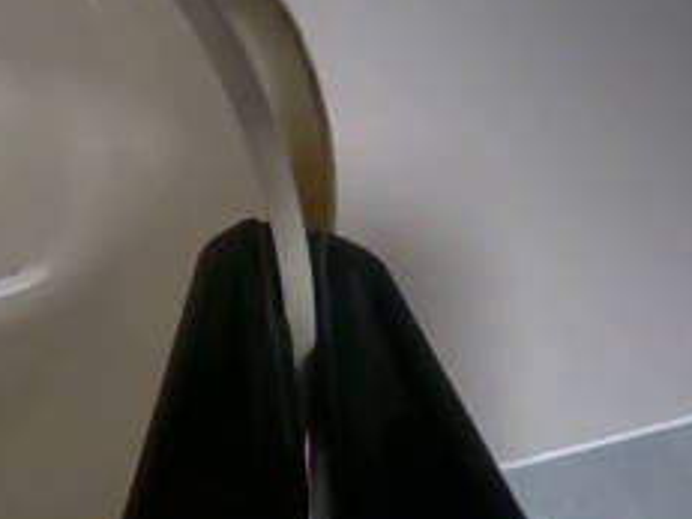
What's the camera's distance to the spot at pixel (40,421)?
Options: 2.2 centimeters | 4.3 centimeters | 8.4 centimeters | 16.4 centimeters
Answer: 16.4 centimeters
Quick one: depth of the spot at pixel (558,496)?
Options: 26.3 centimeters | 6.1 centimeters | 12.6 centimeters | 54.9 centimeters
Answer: 54.9 centimeters
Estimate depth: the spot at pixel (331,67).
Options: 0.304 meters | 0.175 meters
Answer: 0.175 meters
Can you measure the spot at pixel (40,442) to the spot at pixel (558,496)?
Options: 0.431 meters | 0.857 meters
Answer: 0.431 meters
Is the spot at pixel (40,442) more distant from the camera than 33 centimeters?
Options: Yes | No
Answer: No
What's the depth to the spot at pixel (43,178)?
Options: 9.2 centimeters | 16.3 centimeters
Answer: 16.3 centimeters
